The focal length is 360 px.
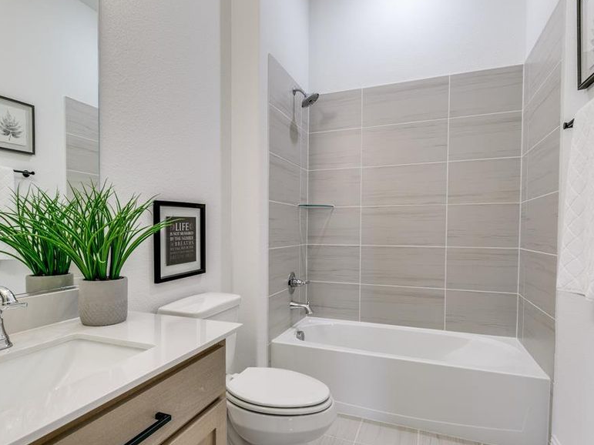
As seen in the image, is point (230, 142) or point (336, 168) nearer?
point (230, 142)

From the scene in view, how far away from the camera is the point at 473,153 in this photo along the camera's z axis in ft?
8.31

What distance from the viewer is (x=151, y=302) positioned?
1.48 metres

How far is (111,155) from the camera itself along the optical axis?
1.29m

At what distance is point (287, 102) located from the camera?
250 centimetres

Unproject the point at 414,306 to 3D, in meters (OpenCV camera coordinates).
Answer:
(0.86, 0.61, 2.67)

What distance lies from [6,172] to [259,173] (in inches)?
48.4

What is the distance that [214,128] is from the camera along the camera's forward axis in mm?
1922

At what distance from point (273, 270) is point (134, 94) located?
128 centimetres

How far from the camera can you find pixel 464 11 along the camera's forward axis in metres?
2.58

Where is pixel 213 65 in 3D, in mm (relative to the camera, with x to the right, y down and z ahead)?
(-461, -859, 1914)

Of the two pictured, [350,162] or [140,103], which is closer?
[140,103]

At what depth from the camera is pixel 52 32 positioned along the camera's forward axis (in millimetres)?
1095

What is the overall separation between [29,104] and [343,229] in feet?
7.20

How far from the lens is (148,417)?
78 centimetres

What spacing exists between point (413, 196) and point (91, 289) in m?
2.23

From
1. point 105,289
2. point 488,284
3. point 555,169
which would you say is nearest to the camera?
point 105,289

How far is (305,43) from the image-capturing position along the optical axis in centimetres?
288

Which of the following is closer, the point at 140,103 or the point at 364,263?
the point at 140,103

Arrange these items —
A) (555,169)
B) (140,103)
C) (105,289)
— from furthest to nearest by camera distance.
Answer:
(555,169)
(140,103)
(105,289)

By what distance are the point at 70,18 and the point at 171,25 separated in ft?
1.77

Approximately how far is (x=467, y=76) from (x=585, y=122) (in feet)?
4.84

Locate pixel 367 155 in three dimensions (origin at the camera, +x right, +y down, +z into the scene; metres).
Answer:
(0.54, -0.52, 2.78)
